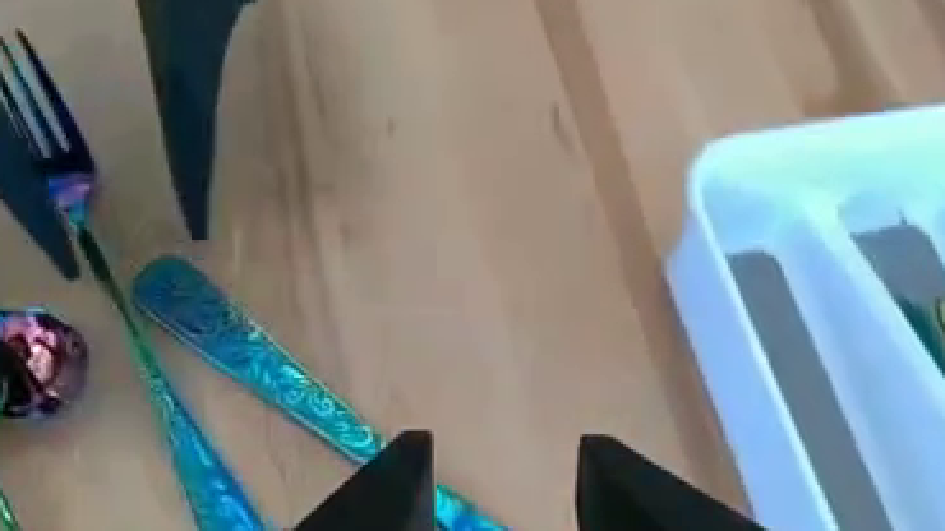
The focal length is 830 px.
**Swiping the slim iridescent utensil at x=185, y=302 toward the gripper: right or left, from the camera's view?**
Right

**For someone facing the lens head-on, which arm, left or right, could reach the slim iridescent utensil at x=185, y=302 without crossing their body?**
Right

